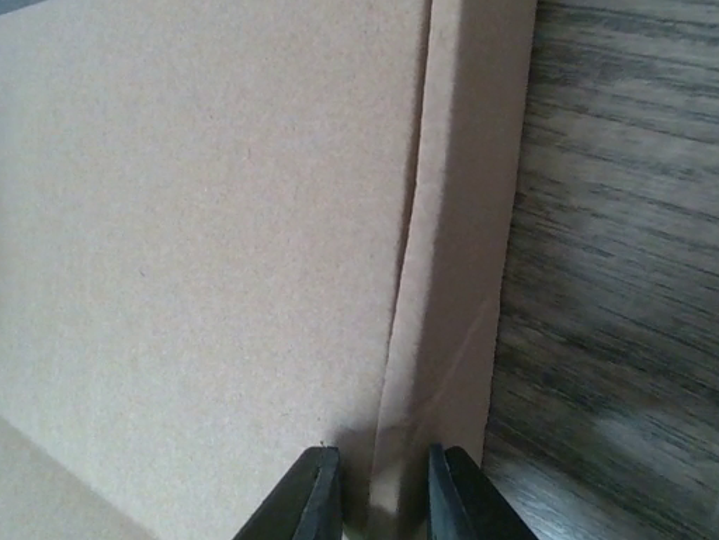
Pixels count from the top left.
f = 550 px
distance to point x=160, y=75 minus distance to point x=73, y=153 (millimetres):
-26
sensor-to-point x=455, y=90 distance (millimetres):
79
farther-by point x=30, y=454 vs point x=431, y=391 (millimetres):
86
